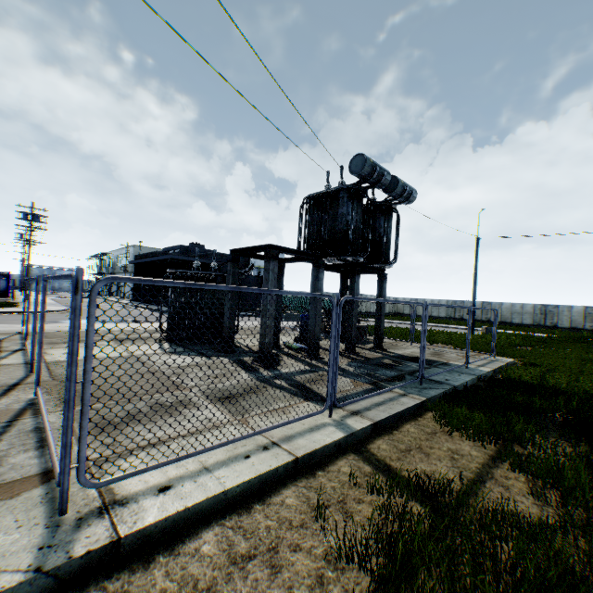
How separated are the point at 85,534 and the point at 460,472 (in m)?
4.09

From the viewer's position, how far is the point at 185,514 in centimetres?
286

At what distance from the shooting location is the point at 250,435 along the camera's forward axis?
4.05 meters

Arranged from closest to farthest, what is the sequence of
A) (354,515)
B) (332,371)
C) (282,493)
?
1. (354,515)
2. (282,493)
3. (332,371)

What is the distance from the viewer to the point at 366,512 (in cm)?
319

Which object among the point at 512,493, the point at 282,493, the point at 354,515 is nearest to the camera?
the point at 354,515

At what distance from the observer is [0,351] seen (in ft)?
27.9

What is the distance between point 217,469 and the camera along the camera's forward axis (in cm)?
350

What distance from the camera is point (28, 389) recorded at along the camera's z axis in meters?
5.68

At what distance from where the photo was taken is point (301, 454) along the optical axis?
3959 mm

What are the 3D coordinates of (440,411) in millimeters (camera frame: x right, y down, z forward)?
(2881, 2307, 5930)

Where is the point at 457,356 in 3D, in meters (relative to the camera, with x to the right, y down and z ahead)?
(7.04, 2.62, 12.99)

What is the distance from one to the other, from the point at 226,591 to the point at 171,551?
63 cm

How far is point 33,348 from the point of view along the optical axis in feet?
21.9

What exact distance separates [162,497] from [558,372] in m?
13.0

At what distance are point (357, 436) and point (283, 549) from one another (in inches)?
96.4

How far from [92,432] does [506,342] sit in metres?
18.6

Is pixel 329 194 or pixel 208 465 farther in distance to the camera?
pixel 329 194

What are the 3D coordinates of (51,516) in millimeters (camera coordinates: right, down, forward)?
(-2176, 1954, 2633)

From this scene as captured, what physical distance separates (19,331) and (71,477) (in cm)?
1263

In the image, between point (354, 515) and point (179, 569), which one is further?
point (354, 515)

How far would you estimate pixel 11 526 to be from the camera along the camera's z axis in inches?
98.3

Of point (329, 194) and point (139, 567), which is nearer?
point (139, 567)
